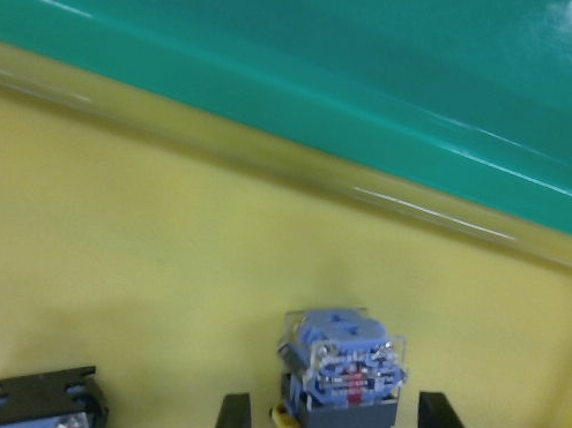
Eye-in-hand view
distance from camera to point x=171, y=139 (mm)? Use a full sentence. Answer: The distance from the camera to point x=171, y=139 is 168 millimetres.
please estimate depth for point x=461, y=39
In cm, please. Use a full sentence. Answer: Point x=461, y=39 sits 18.4 centimetres from the camera.
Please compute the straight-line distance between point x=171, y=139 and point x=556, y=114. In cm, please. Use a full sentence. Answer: Taking depth into account, point x=171, y=139 and point x=556, y=114 are 14.1 centimetres apart.
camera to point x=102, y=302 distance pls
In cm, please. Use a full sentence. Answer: The distance between the lens and point x=102, y=302 is 17.6 centimetres.
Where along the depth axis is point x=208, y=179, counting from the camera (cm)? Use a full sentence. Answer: The estimated depth of point x=208, y=179 from the camera is 17.4 centimetres.
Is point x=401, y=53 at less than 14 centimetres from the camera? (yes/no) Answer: No
